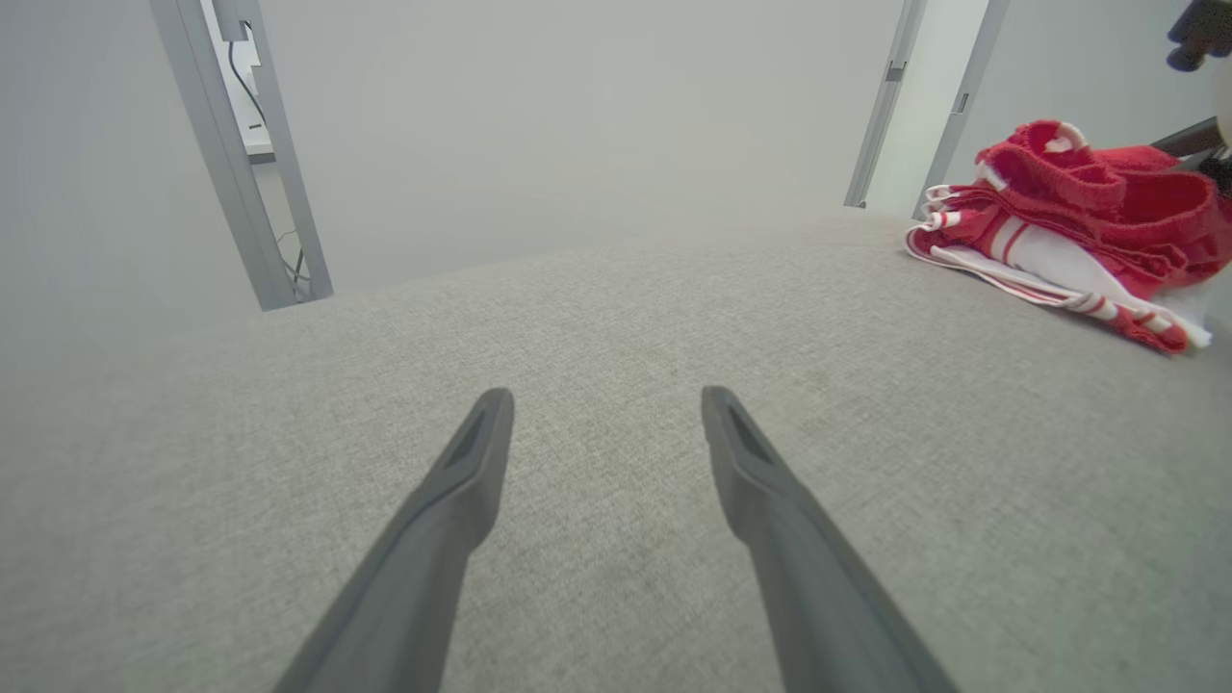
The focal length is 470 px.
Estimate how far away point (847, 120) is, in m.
0.87
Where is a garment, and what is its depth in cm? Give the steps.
Pixel: (1088, 221)
Opposite edges: (1051, 307), (1109, 149)
Apparent size = √((1109 - 1051)² + (307 - 149)²) = 168 px
Actual size ≈ 9.9 cm
Distance = focal length · actual size / apparent size = 470 · 9.9 / 168 = 27.7 cm
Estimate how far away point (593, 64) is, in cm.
57.2
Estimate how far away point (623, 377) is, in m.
0.19
